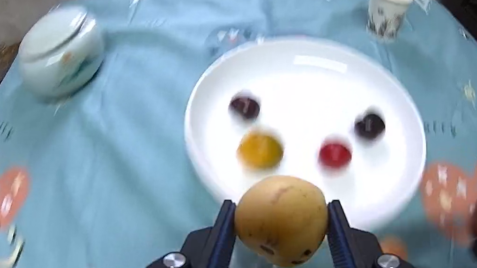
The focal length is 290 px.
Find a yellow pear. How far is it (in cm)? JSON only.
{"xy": [280, 227], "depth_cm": 9.8}
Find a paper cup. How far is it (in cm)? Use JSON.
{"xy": [388, 11], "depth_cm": 39.1}
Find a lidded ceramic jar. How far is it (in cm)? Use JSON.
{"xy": [60, 56], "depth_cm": 26.7}
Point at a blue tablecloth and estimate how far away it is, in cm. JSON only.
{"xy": [116, 164], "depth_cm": 26.4}
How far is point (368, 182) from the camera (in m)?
0.280
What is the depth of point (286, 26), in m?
0.423
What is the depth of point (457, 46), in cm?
44.5
